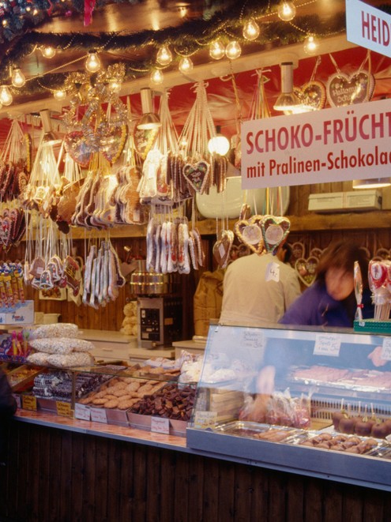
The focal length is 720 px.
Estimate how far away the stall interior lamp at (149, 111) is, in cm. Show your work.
Edge pixels: (148, 87), (148, 130)
True span: about 27.4 cm
Span in pixels = 130 - 87 = 43 px
Distance from the camera = focal length * true span / span in pixels = 720 * 27.4 / 43 = 458.8 cm
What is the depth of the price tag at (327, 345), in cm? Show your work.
Edge pixels: (314, 345), (341, 345)
True span: about 13.5 cm
Span in pixels = 341 - 314 = 27 px
Distance from the camera = focal length * true span / span in pixels = 720 * 13.5 / 27 = 360.0 cm
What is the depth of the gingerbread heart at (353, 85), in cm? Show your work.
Edge pixels: (326, 86), (374, 86)
True span: about 26.5 cm
Span in pixels = 374 - 326 = 48 px
Distance from the camera = focal length * true span / span in pixels = 720 * 26.5 / 48 = 397.5 cm
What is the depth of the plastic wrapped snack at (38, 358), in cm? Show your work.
Edge pixels: (26, 357), (48, 360)
True span: about 14.7 cm
Span in pixels = sqrt((48 - 26)^2 + (360 - 357)^2) = 22 px
Distance from the camera = focal length * true span / span in pixels = 720 * 14.7 / 22 = 481.1 cm
